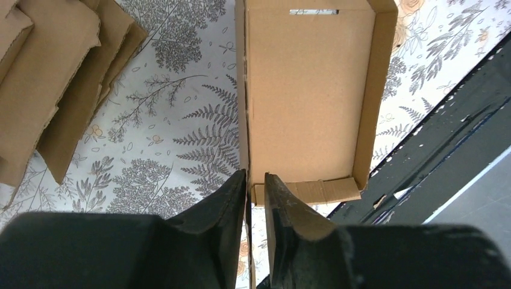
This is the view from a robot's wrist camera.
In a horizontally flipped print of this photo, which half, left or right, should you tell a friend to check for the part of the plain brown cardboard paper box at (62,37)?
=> right
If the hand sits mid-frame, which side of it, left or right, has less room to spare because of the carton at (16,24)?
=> left
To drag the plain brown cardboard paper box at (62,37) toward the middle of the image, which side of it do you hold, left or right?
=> right
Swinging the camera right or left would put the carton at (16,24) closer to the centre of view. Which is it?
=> left
